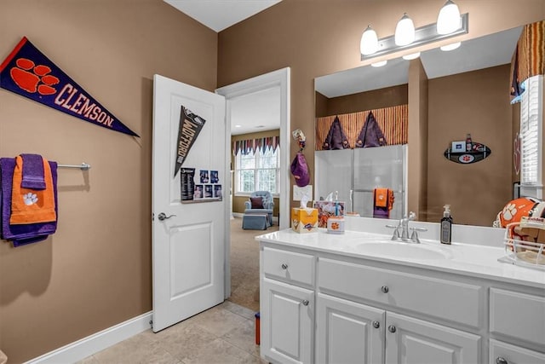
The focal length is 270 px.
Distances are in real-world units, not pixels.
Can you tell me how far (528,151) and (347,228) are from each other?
108cm

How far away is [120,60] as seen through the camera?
2.04m

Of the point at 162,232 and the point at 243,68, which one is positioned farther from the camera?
the point at 243,68

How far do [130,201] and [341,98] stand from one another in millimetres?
1797

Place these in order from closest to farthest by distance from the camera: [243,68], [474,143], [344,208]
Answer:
[474,143] → [344,208] → [243,68]

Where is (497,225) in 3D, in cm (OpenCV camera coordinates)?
(122, 24, 147)

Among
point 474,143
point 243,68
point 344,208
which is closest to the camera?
point 474,143

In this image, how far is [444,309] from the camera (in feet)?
3.71

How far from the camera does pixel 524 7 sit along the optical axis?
142 cm

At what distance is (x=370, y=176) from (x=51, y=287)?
86.4 inches

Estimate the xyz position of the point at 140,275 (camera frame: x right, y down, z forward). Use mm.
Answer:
(-1060, 754, 2191)

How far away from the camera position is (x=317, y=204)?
2.05 metres

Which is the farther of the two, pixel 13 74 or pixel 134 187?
pixel 134 187

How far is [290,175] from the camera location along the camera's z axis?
89.4 inches

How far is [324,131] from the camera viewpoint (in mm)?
2117

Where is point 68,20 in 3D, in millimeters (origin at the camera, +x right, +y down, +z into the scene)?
(-1330, -1055, 1774)

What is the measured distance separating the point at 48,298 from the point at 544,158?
2.90m

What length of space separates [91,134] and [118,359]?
154cm

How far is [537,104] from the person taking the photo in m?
1.38

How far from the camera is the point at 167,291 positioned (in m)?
2.20

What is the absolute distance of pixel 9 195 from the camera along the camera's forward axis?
1488mm

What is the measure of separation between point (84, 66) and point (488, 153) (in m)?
2.58
